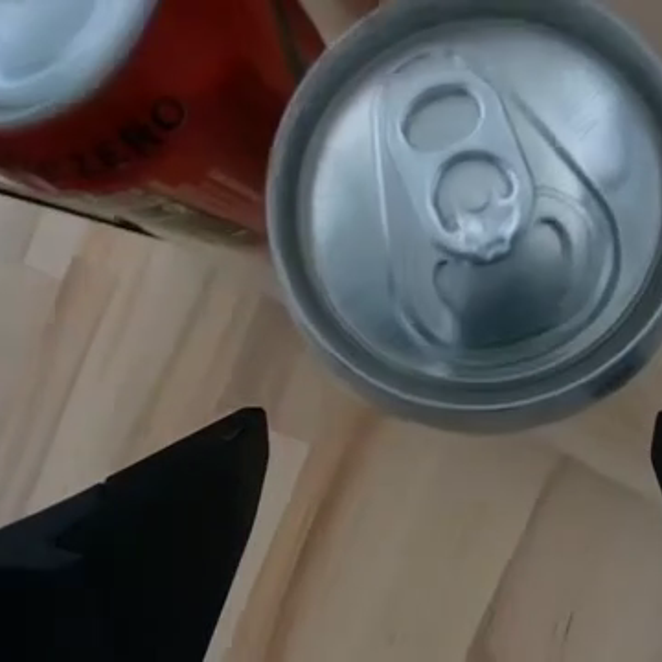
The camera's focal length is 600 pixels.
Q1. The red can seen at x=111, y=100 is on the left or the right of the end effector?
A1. left

